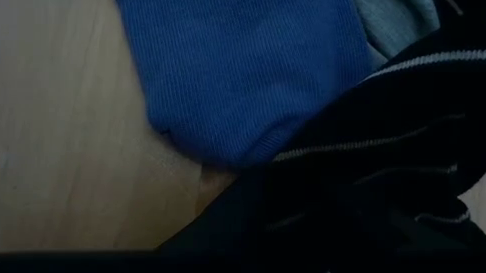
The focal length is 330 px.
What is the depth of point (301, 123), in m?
0.108
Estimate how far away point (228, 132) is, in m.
0.103
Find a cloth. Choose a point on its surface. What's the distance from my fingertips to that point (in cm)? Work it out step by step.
Where the fingertips would meet: at (289, 183), depth ~ 11.0 cm
Cloth: at (247, 37), depth ~ 11.0 cm
Ahead = object depth - fingertip depth = 11.0 - 11.0 = 0.0 cm
Right of the fingertips ~ -1.4 cm
Down from the fingertips ~ -5.0 cm
Straight-line distance = sqrt(ahead**2 + right**2 + down**2) = sqrt(0.0**2 + (-1.4)**2 + (-5.0)**2) = 5.2 cm
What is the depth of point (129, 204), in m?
0.103
